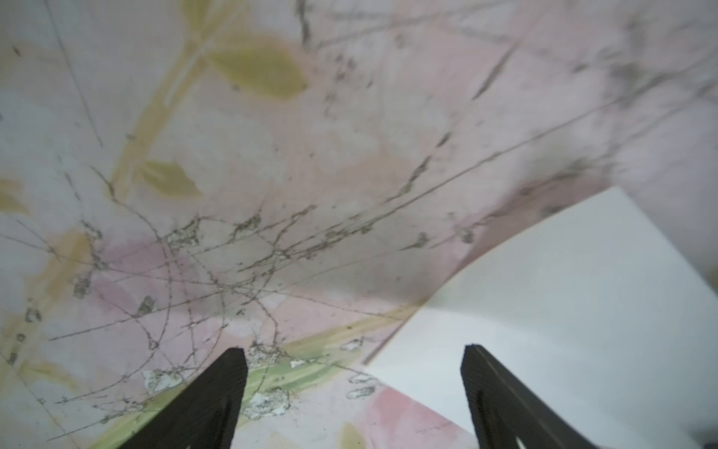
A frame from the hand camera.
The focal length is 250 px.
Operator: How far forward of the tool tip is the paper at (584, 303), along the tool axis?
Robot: Approx. 2.2 centimetres.
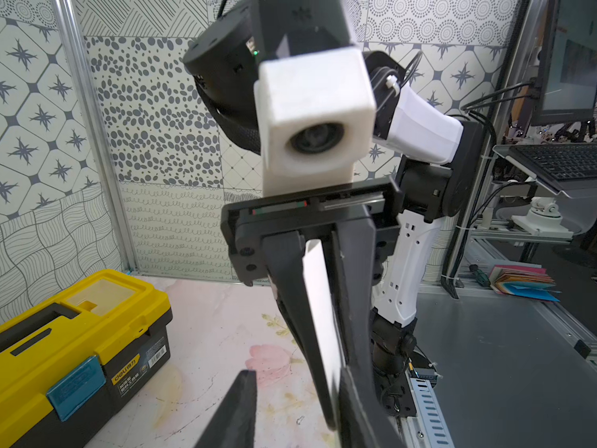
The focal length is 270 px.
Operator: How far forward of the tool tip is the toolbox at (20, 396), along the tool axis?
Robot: Approx. 14.7 centimetres.
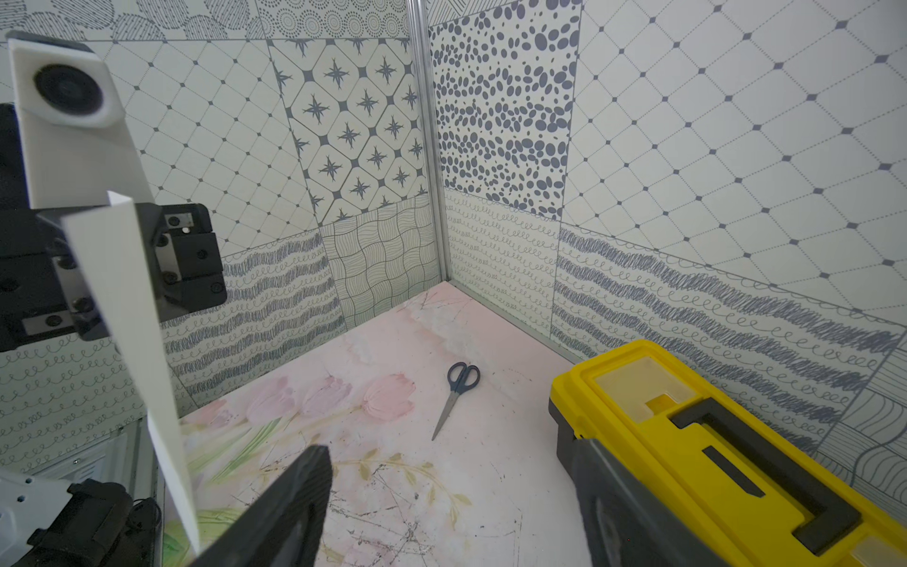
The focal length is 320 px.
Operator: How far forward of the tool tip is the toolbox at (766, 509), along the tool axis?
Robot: Approx. 10.3 centimetres.
